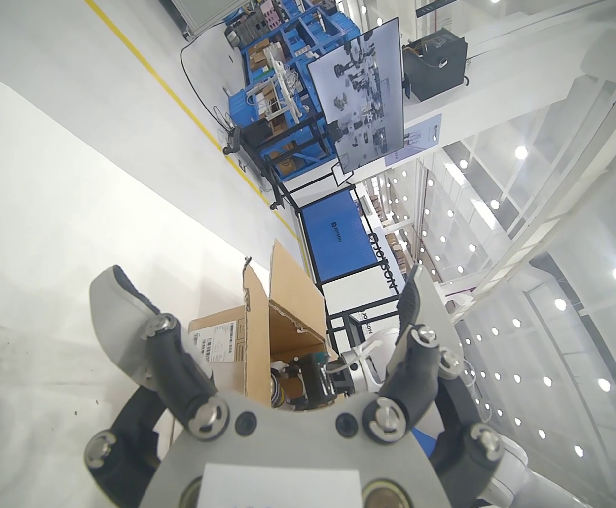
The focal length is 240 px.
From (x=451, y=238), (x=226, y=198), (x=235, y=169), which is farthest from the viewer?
(x=451, y=238)

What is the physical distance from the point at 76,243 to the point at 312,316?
0.43 meters

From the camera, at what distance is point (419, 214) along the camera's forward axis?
244.66 inches

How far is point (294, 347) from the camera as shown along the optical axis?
57.2 cm

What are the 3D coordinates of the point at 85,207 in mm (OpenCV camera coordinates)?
(-310, -66, 302)

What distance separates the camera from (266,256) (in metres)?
2.43

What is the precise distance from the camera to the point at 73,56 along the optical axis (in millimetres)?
999

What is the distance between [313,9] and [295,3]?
0.91 metres

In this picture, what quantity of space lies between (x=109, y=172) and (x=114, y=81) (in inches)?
57.99

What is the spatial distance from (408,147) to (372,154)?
1121 millimetres

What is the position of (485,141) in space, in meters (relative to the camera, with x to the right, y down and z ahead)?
(3.357, -2.135, 4.449)

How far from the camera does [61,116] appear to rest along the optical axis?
877mm

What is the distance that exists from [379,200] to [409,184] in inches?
30.06

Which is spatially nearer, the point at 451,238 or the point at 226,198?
the point at 226,198

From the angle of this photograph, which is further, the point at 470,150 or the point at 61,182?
the point at 470,150

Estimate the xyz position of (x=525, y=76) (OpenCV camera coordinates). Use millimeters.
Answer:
(2919, -2380, 2997)

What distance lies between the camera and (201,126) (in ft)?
6.88

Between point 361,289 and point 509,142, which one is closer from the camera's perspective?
point 361,289

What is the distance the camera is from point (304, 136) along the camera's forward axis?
3067mm

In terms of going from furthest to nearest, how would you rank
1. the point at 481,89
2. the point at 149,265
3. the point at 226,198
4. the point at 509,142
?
1. the point at 509,142
2. the point at 481,89
3. the point at 226,198
4. the point at 149,265

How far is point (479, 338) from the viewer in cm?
649.7

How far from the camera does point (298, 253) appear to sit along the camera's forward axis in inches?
138.14

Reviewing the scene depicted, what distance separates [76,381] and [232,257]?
16.38 inches
